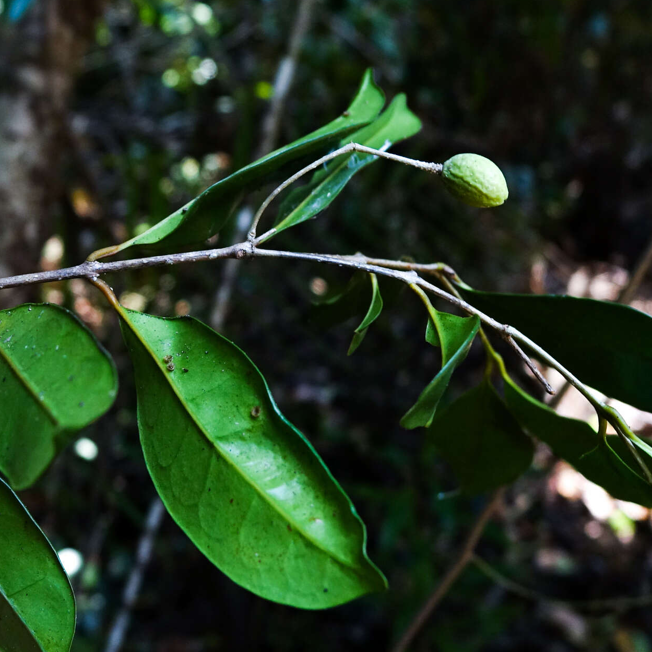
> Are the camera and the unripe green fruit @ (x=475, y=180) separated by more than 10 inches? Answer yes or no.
no
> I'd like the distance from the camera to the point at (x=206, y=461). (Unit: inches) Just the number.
6.5
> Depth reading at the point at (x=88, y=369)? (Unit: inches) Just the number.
5.9
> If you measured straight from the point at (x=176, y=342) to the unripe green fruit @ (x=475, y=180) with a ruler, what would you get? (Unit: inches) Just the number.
2.6
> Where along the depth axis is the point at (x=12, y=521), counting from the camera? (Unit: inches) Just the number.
6.5
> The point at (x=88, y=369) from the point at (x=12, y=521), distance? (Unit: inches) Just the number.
1.5
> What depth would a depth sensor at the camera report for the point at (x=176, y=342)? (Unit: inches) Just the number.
6.7
